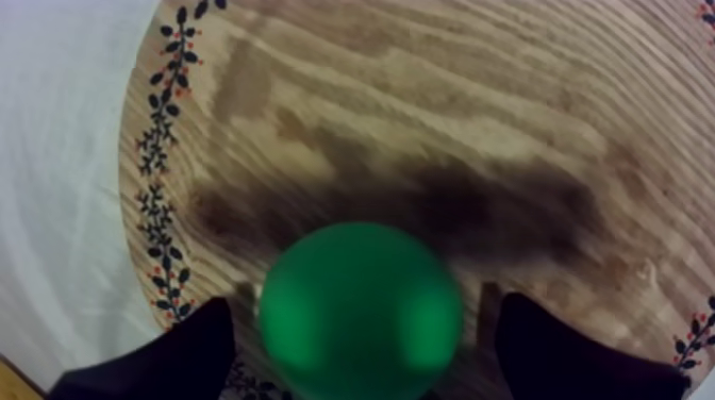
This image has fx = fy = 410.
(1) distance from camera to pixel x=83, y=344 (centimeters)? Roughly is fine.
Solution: about 23 centimeters
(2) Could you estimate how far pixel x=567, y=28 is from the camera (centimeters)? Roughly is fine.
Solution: about 14 centimeters
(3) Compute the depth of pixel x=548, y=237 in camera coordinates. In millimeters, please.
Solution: about 159 millimeters
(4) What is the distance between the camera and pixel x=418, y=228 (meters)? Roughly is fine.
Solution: about 0.17 meters
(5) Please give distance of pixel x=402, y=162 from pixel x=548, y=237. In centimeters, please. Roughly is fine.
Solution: about 7 centimeters
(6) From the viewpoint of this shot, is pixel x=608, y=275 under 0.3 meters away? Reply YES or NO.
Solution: YES
